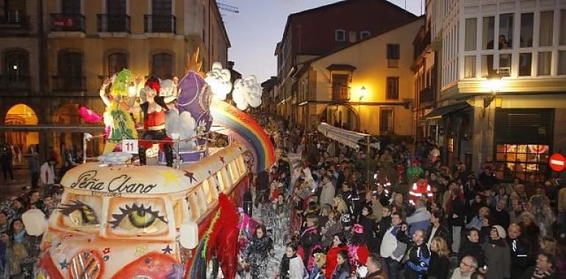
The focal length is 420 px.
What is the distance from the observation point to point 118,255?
18.8ft

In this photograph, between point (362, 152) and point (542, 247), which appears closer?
point (542, 247)

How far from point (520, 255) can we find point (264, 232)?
15.3ft

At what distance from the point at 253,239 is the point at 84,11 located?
21.7m

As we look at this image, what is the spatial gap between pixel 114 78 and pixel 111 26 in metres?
17.9

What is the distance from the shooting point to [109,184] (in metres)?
6.20

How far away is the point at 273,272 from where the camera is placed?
9.60 meters

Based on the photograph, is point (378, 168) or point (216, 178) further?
point (378, 168)

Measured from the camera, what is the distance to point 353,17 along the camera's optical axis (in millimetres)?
44625

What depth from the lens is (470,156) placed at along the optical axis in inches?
656

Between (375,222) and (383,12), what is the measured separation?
3946cm

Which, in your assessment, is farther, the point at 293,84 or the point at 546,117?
the point at 293,84

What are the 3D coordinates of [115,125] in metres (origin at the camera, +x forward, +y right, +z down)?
(8.44, -3.33, -0.27)

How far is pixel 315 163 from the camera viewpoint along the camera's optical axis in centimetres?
1986

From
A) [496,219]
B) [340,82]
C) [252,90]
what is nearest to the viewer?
[496,219]

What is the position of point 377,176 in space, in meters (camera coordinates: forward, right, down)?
(13.41, 2.99, 1.18)

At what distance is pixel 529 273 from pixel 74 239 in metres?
6.49

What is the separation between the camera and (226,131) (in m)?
11.8

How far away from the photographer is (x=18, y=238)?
8.12m

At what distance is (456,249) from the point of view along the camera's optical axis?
9.91 meters

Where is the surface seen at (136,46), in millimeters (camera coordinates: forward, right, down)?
(25078, -8689, -5510)

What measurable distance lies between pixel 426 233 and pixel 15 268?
7.55 meters

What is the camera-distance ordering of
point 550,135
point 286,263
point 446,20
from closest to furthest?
point 286,263 < point 550,135 < point 446,20
